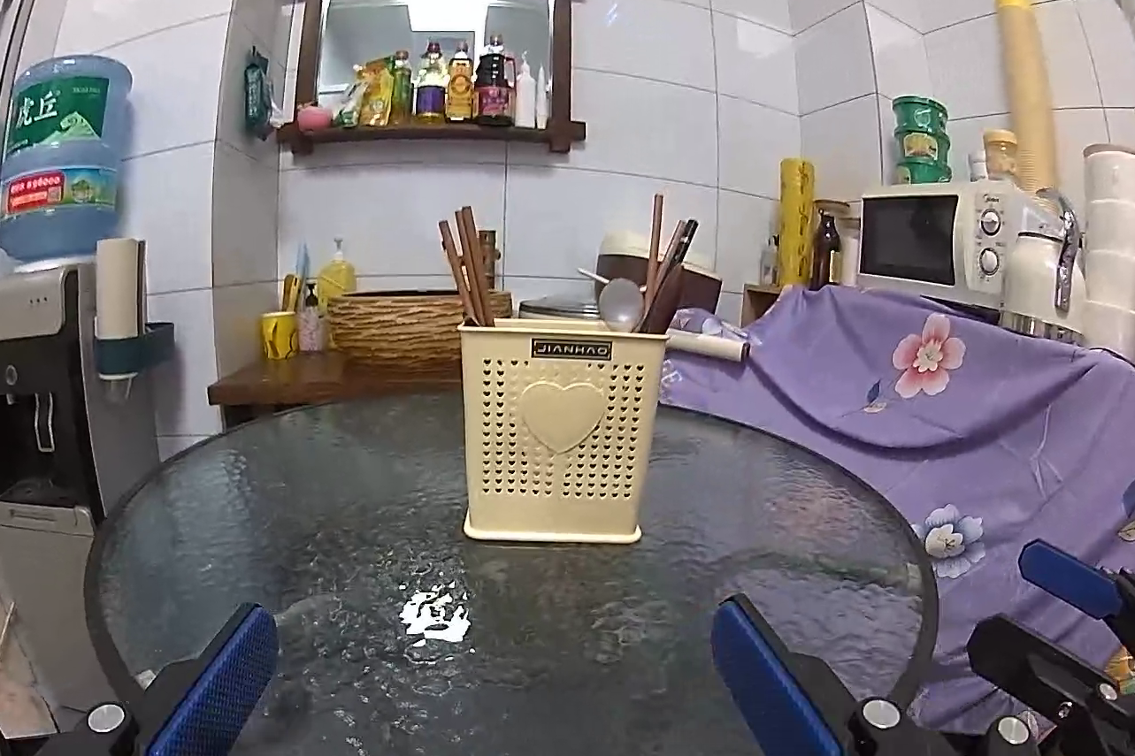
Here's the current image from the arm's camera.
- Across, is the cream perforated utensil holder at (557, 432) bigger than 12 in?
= no
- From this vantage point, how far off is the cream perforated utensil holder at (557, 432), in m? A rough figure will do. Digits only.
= 0.37
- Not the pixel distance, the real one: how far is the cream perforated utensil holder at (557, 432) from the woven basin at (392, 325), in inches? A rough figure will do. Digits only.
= 26
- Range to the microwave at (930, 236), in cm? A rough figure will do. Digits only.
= 77
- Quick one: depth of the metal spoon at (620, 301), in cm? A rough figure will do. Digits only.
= 40
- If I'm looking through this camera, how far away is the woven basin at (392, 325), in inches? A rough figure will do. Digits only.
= 38
